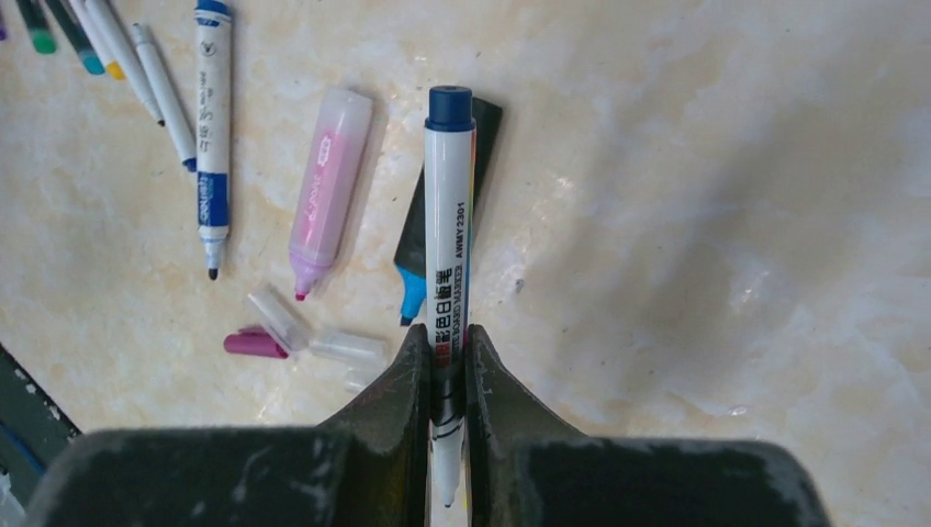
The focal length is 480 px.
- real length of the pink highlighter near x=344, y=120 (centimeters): 10.2
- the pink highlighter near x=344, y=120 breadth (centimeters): 2.2
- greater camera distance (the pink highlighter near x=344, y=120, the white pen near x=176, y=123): white pen
